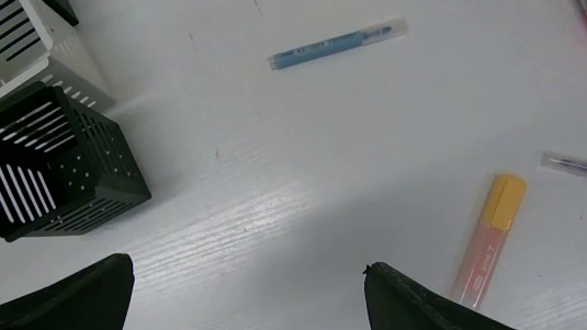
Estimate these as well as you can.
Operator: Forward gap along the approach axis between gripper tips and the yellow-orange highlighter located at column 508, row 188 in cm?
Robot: About 15.7 cm
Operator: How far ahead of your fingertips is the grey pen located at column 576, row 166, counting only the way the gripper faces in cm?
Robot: About 17.4 cm
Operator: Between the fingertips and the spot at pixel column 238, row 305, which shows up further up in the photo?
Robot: The fingertips
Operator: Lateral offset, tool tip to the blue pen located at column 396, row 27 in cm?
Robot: 11.7 cm right
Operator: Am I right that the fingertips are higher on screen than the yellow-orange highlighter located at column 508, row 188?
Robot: No
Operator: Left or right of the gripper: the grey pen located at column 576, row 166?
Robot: Right
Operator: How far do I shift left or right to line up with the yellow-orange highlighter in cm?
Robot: 20.2 cm right
